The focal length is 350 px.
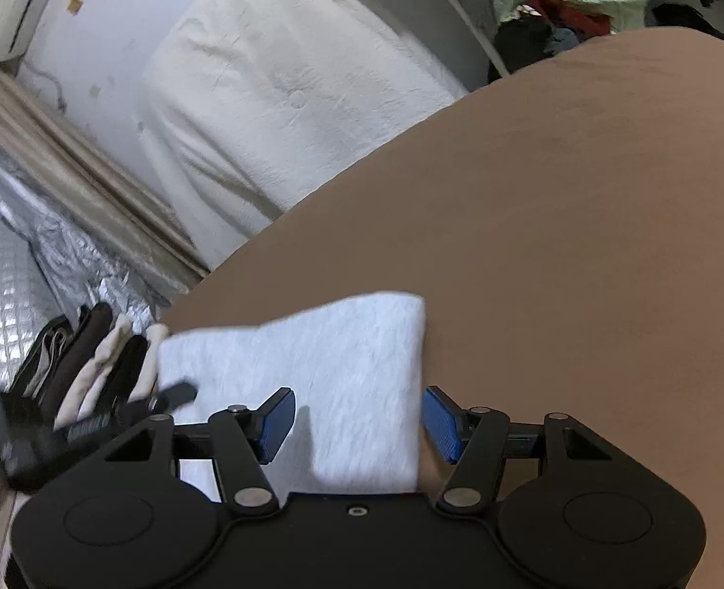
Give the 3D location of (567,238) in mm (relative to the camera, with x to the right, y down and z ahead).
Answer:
(132, -38, 198)

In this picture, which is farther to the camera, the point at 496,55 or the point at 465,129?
the point at 496,55

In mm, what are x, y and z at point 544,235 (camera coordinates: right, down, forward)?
(122, -41, 212)

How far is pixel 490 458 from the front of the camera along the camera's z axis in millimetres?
68

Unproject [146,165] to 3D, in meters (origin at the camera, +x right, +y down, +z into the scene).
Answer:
(-0.912, -0.566, 1.235)

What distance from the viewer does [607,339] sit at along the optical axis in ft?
0.470

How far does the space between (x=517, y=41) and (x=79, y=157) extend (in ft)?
5.261

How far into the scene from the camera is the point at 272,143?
719mm

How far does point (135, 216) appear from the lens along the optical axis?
4.005 ft

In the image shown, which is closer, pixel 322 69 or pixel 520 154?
pixel 520 154

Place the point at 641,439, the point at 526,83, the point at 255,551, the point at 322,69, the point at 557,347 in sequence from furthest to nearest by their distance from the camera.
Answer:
the point at 322,69
the point at 526,83
the point at 557,347
the point at 641,439
the point at 255,551

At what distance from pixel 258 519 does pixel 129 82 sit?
1.512m

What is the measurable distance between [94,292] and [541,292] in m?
1.439

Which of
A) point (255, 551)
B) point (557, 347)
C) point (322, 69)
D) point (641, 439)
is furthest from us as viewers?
point (322, 69)

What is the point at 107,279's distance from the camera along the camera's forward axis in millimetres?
1111

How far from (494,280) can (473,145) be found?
20.9 centimetres

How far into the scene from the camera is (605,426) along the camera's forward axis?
0.391ft

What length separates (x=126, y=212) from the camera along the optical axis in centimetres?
118.5

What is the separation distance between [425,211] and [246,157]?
561mm

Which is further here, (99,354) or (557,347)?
(99,354)

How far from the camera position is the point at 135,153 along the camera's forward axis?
1.186 meters

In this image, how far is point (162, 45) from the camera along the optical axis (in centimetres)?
63.3

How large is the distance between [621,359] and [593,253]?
0.239ft
